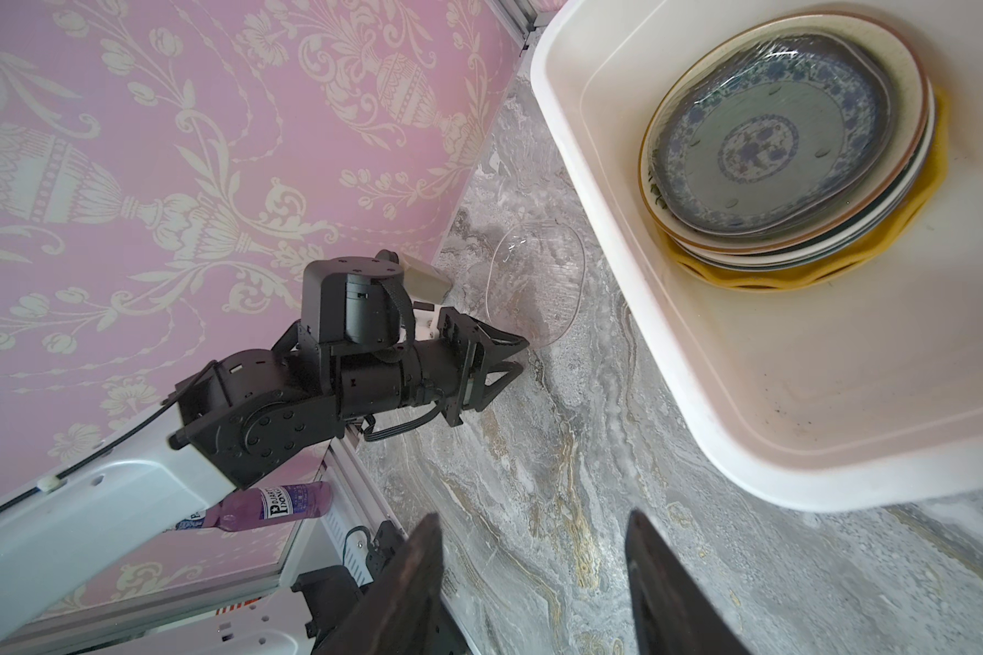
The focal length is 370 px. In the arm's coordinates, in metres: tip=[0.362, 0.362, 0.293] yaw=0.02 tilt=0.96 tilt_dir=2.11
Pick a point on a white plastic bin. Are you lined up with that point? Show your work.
White plastic bin: pixel (866, 390)
Where the gripper would land, going straight down: (721, 478)
Error right in the picture ≈ 0.105 m
Error up in the picture ≈ 0.058 m
Picture right, in the arm's axes = (cos(yaw), sin(yaw)) = (cos(0.02), sin(0.02)) = (1.000, 0.020)
Picture up, in the arm's axes = (-sin(yaw), cos(yaw)) = (-0.020, 1.000)
Move = error right × picture right + error up × picture up = 0.105 × (1.000, 0.020) + 0.058 × (-0.020, 1.000) = (0.104, 0.060) m
Target = tip + move = (0.362, 0.362) + (0.104, 0.060) = (0.466, 0.422) m
Distance to move = √(0.104² + 0.060²) = 0.120 m
Lined up (within 0.02 m)? 0.120 ≥ 0.02, so no
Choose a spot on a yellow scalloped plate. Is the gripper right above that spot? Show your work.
Yellow scalloped plate: pixel (863, 250)
Where the gripper would land, going straight down: (721, 478)
Error right in the picture ≈ 0.119 m
Error up in the picture ≈ 0.141 m
Picture right, in the arm's axes = (cos(yaw), sin(yaw)) = (cos(0.02), sin(0.02)) = (1.000, 0.020)
Picture up, in the arm's axes = (-sin(yaw), cos(yaw)) = (-0.020, 1.000)
Move = error right × picture right + error up × picture up = 0.119 × (1.000, 0.020) + 0.141 × (-0.020, 1.000) = (0.116, 0.143) m
Target = tip + move = (0.362, 0.362) + (0.116, 0.143) = (0.478, 0.505) m
Distance to move = √(0.116² + 0.143²) = 0.184 m
Lined up (within 0.02 m)? 0.184 ≥ 0.02, so no
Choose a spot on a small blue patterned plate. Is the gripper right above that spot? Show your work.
Small blue patterned plate: pixel (775, 131)
Where the gripper would land, going straight down: (721, 478)
Error right in the picture ≈ 0.087 m
Error up in the picture ≈ 0.240 m
Picture right, in the arm's axes = (cos(yaw), sin(yaw)) = (cos(0.02), sin(0.02)) = (1.000, 0.020)
Picture up, in the arm's axes = (-sin(yaw), cos(yaw)) = (-0.020, 1.000)
Move = error right × picture right + error up × picture up = 0.087 × (1.000, 0.020) + 0.240 × (-0.020, 1.000) = (0.082, 0.242) m
Target = tip + move = (0.362, 0.362) + (0.082, 0.242) = (0.444, 0.604) m
Distance to move = √(0.082² + 0.242²) = 0.256 m
Lined up (within 0.02 m)? 0.256 ≥ 0.02, so no
